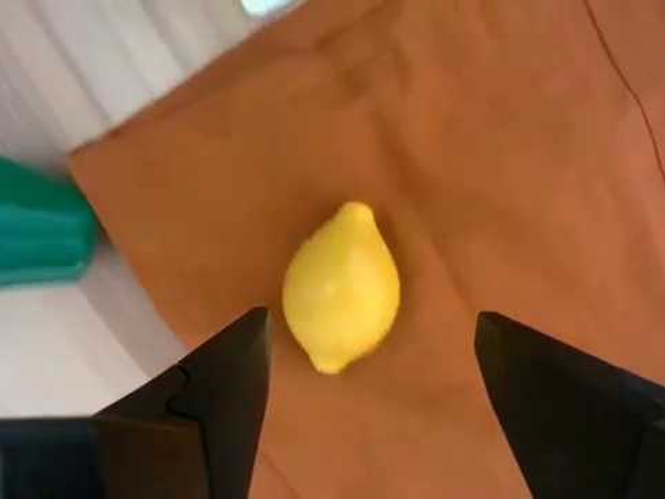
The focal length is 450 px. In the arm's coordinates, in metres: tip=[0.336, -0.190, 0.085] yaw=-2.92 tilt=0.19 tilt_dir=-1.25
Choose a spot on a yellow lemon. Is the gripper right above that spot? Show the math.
Yellow lemon: at (341, 305)
Spot straight below the gripper: (360, 280)
Error right in the picture ≈ -0.006 m
Error up in the picture ≈ -0.010 m
Picture right, in the arm's axes = (cos(yaw), sin(yaw)) = (cos(-2.92), sin(-2.92)) = (-0.976, -0.220)
Picture up, in the arm's axes = (-sin(yaw), cos(yaw)) = (0.220, -0.976)
Move = error right × picture right + error up × picture up = -0.006 × (-0.976, -0.220) + (-0.010) × (0.220, -0.976) = (0.004, 0.011) m
New position = tip + move = (0.336, -0.190) + (0.004, 0.011) = (0.340, -0.179) m
Distance to move = √(0.004² + 0.011²) = 0.012 m
Lined up (within 0.02 m)? 0.012 < 0.02, so yes
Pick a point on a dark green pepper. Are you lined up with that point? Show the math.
Dark green pepper: at (6, 239)
Spot straight below the gripper: (360, 280)
Error right in the picture ≈ -0.122 m
Error up in the picture ≈ 0.014 m
Picture right, in the arm's axes = (cos(yaw), sin(yaw)) = (cos(-2.92), sin(-2.92)) = (-0.976, -0.220)
Picture up, in the arm's axes = (-sin(yaw), cos(yaw)) = (0.220, -0.976)
Move = error right × picture right + error up × picture up = -0.122 × (-0.976, -0.220) + 0.014 × (0.220, -0.976) = (0.122, 0.013) m
New position = tip + move = (0.336, -0.190) + (0.122, 0.013) = (0.458, -0.177) m
Distance to move = √(0.122² + 0.013²) = 0.123 m
Lined up (within 0.02 m)? 0.123 ≥ 0.02, so no
